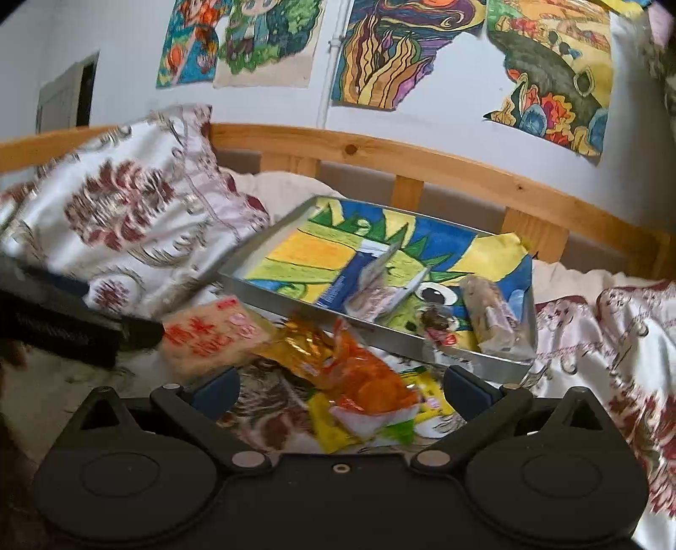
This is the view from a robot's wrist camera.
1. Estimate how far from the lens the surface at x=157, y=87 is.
It's roughly 64.8 cm from the lens.
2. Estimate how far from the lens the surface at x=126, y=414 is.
It's roughly 6.4 cm from the lens.
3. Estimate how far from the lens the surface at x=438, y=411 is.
It's roughly 23.7 cm from the lens.
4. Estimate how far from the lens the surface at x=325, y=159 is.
It's roughly 52.0 cm from the lens.
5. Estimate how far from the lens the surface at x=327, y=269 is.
It's roughly 41.8 cm from the lens.
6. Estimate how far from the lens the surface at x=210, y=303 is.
It's roughly 28.9 cm from the lens.
